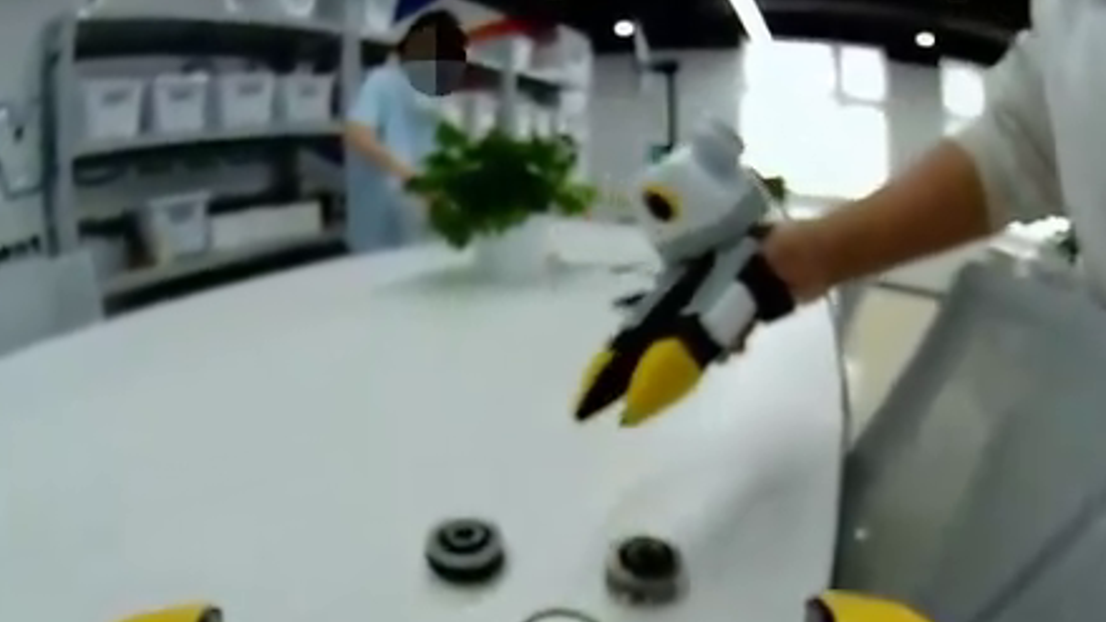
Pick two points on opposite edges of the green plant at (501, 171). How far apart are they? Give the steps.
Physical size ≈ 30.4 cm
Edges: (418, 195), (576, 151)
Size in pixels = √((576 − 418)² + (195 − 151)²) = 164 px
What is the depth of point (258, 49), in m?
2.20
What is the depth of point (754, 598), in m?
0.24
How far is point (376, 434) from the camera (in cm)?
43.6
